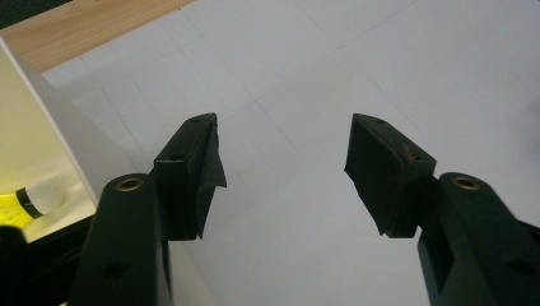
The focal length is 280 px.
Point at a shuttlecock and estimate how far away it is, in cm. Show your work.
Pixel: (36, 199)
Edges: (24, 187), (35, 218)
Apparent span = √((35 - 24)² + (218 - 187)²) = 33 px
Real span ≈ 2.6 cm
Distance from the camera = focal length × real span / apparent span = 280 × 2.6 / 33 = 22.1 cm
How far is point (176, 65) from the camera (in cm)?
29.6
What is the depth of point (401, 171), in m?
0.078
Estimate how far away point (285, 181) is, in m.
0.263
